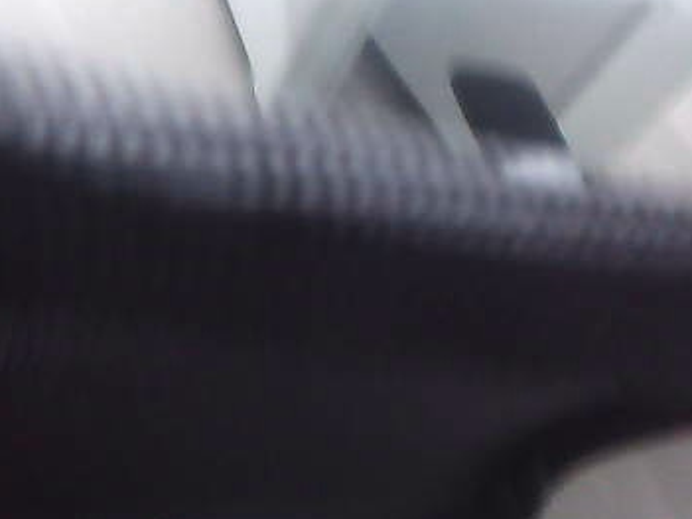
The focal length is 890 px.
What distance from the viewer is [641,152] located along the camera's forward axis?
194.4cm

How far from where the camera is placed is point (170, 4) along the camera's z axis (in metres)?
1.61

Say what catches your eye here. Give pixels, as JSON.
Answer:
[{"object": "dark mesh band", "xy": [349, 208]}]

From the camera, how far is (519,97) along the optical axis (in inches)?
29.76

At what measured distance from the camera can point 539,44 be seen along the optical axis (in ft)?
4.74

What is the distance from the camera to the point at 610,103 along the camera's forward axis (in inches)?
59.13
